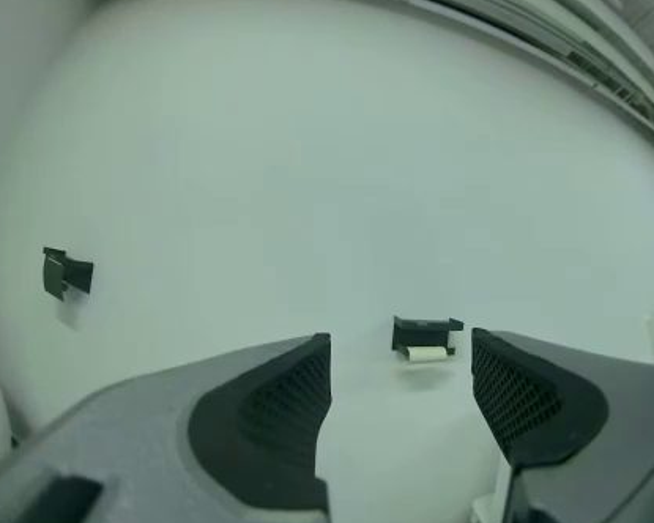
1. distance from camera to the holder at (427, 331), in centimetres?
64.3
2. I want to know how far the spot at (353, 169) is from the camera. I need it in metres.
0.713
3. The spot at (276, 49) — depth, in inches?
29.5
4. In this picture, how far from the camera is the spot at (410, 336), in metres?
0.645
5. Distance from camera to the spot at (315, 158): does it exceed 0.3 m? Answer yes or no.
yes
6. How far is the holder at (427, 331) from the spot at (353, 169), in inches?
21.5
